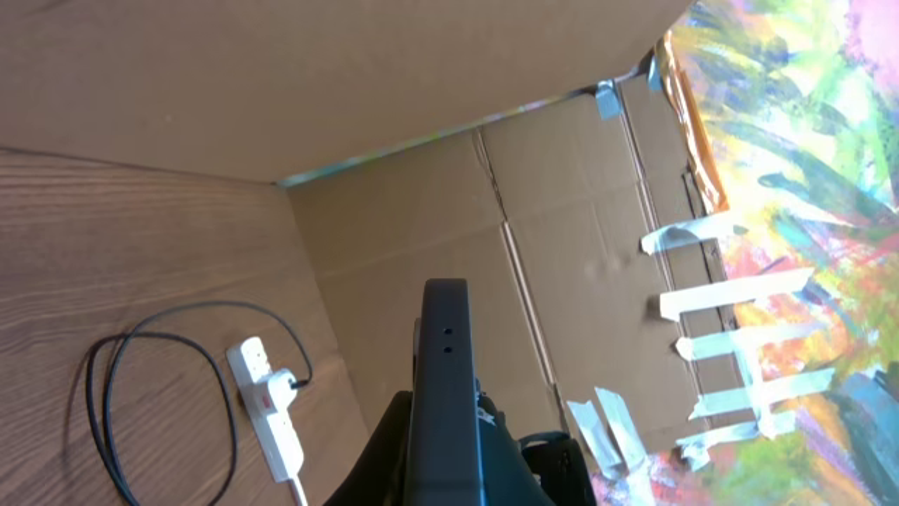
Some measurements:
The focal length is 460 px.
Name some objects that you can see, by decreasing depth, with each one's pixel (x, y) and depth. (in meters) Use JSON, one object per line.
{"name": "brown cardboard box", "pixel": [545, 212], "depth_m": 0.983}
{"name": "white power plug", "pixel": [266, 394], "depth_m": 0.614}
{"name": "brown cardboard box", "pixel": [257, 90], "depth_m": 0.468}

